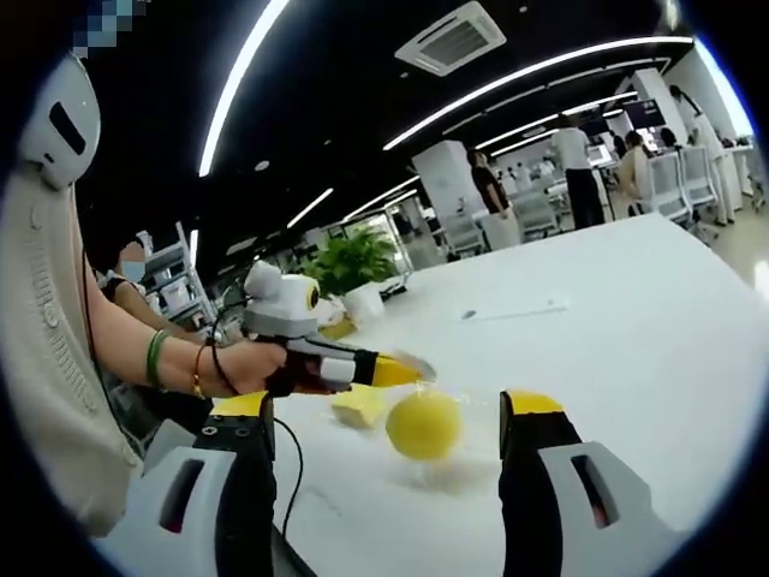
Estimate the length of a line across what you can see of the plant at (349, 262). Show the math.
Physical span ≈ 18.1 cm
Edge pixels: (341, 239), (358, 286)
Apparent span = √((358 - 341)² + (286 - 239)²) = 50 px
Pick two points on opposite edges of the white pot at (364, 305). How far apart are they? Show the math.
Physical span ≈ 13.5 cm
Edge pixels: (347, 310), (380, 296)
Apparent span = √((380 - 347)² + (310 - 296)²) = 36 px
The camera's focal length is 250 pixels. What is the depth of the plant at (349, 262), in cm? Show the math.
Distance = focal length · physical span / apparent span = 250 · 18.1 / 50 = 90.5 cm
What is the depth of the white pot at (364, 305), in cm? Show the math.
Distance = focal length · physical span / apparent span = 250 · 13.5 / 36 = 93.8 cm
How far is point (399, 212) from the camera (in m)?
5.43
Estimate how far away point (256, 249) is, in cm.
519.5
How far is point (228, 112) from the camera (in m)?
1.54
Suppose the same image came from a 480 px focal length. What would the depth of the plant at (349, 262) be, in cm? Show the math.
Distance = focal length · physical span / apparent span = 480 · 18.1 / 50 = 173.8 cm
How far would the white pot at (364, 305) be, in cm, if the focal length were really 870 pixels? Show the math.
Distance = focal length · physical span / apparent span = 870 · 13.5 / 36 = 326.2 cm
